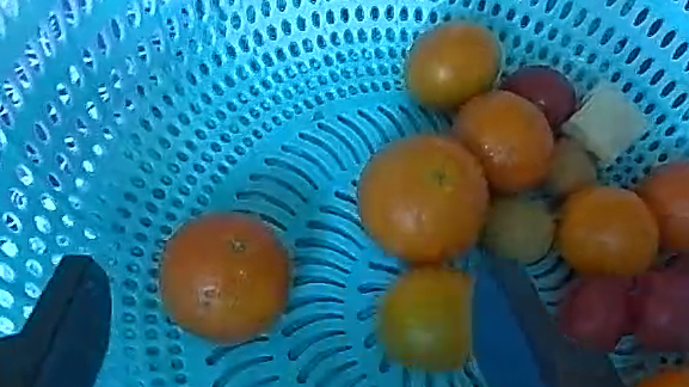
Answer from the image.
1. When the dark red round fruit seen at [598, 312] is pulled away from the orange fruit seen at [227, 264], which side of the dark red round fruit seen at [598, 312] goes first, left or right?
Right
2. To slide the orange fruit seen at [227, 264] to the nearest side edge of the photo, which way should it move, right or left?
Left
